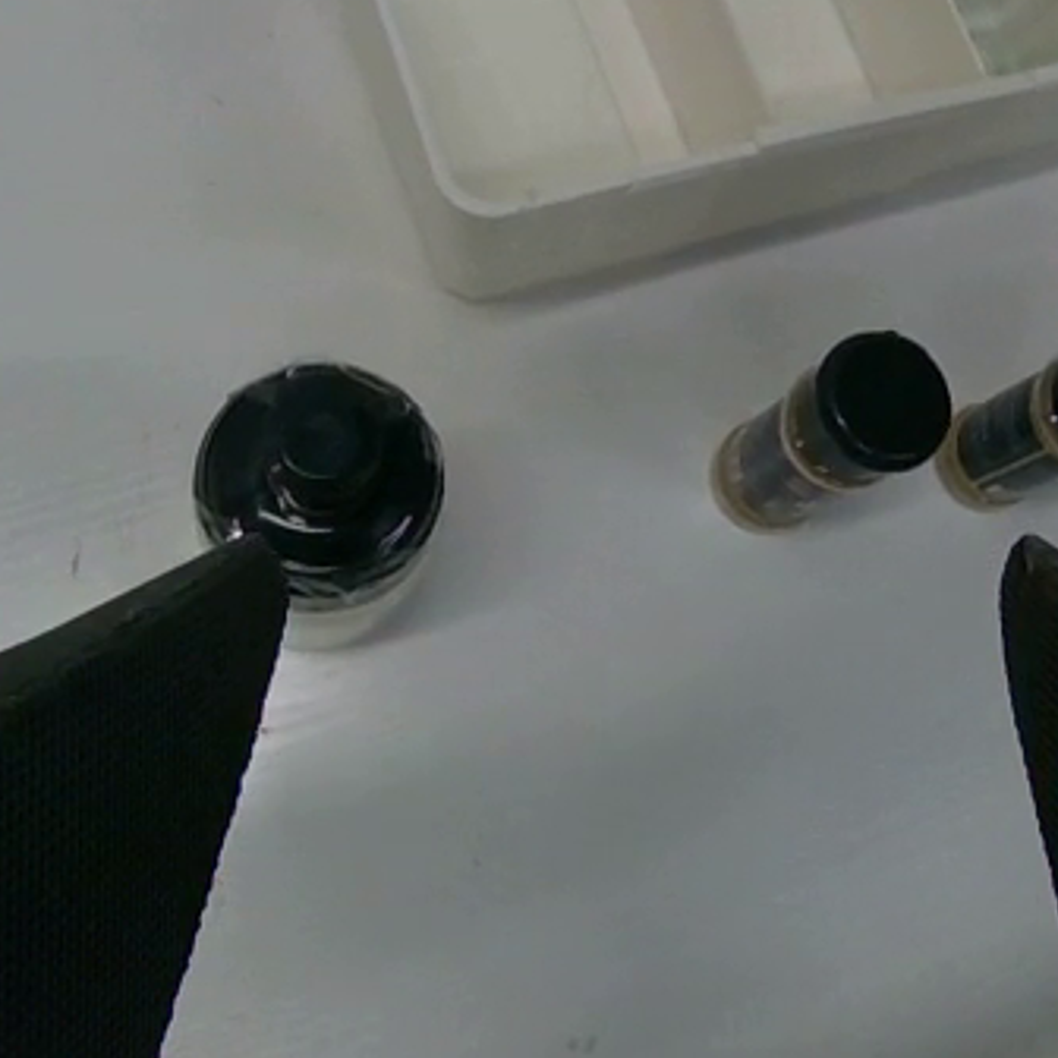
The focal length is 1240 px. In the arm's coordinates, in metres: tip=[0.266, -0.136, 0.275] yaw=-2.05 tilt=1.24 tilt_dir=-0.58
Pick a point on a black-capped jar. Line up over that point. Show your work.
Black-capped jar: at (861, 420)
Where the gripper would land: (419, 736)
Offset right in the picture ≈ 0.102 m
Offset up in the picture ≈ 0.080 m
Picture right, in the arm's axes = (cos(yaw), sin(yaw)) = (cos(-2.05), sin(-2.05)) = (-0.461, -0.887)
Picture up, in the arm's axes = (-sin(yaw), cos(yaw)) = (0.887, -0.461)
Move = offset right × picture right + offset up × picture up = 0.102 × (-0.461, -0.887) + 0.080 × (0.887, -0.461) = (0.024, -0.127) m
Target = tip + move = (0.266, -0.136) + (0.024, -0.127) = (0.290, -0.263) m
Length of the move = √(0.024² + (-0.127)²) = 0.129 m
Lined up already (within 0.02 m)? 0.129 ≥ 0.02, so no
